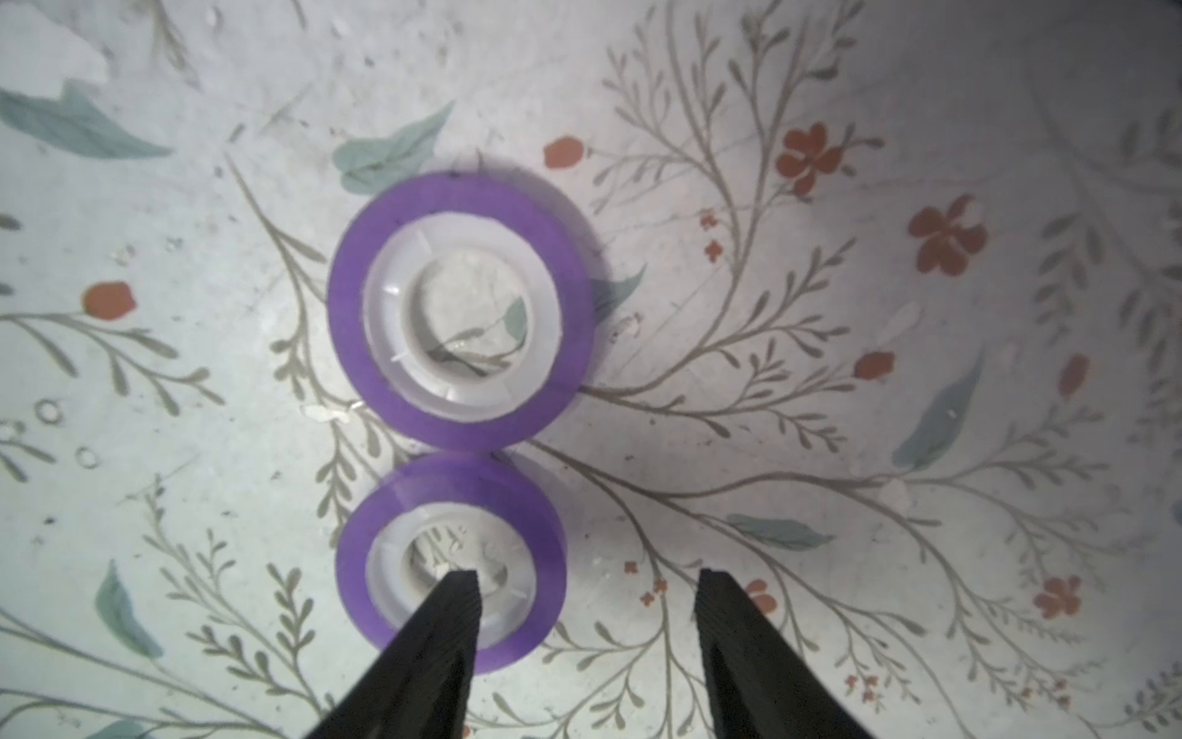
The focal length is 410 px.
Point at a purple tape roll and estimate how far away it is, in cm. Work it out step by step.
Pixel: (433, 193)
Opposite edges: (341, 363), (580, 261)
Size in pixels = sqrt((580 - 341)**2 + (363 - 261)**2) = 260 px
Real size ~ 5.4 cm
Distance = focal length * real size / size in pixels = 410 * 5.4 / 260 = 8.5 cm
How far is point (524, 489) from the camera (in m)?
0.101
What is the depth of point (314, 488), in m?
0.101
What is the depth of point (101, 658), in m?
0.112
